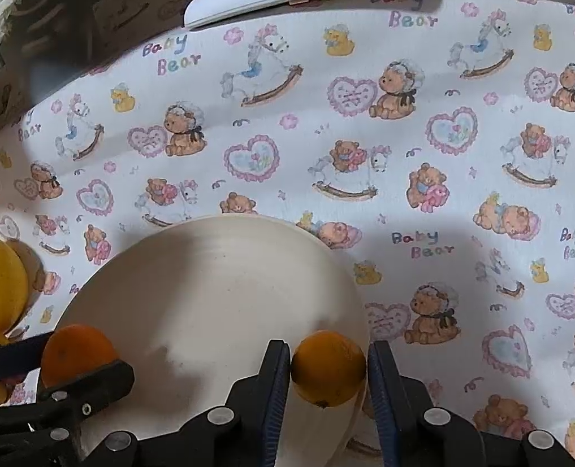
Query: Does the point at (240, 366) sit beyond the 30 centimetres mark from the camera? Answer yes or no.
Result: No.
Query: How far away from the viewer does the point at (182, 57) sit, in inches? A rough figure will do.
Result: That's 7 inches.
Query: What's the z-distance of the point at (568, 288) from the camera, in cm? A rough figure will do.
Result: Its depth is about 18 centimetres.
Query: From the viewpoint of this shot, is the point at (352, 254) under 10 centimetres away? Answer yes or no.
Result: No.
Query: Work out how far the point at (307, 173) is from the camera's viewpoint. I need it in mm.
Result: It's roughly 225 millimetres from the lens.
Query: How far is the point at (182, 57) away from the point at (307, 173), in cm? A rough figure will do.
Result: They're about 11 centimetres apart.
